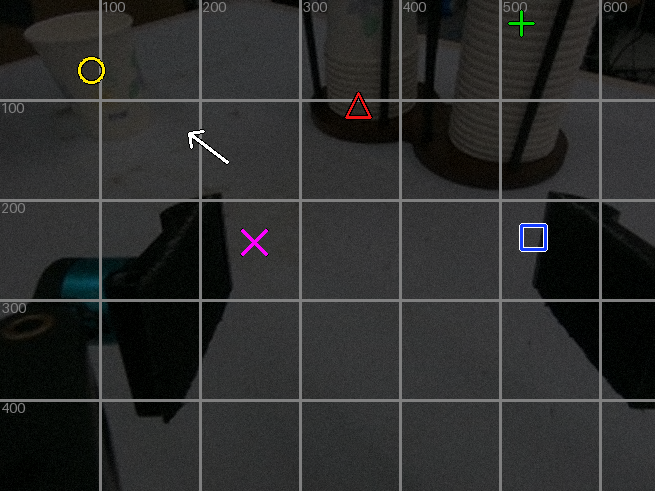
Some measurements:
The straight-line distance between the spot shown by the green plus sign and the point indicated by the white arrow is 25.5 cm.
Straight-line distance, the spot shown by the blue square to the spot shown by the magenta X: 15.9 cm.
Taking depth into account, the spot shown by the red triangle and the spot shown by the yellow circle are 19.3 cm apart.
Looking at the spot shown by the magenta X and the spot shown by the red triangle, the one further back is the spot shown by the red triangle.
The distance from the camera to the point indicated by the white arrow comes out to 36.6 cm.
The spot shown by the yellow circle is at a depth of 32.2 cm.
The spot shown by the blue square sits 24.7 cm from the camera.
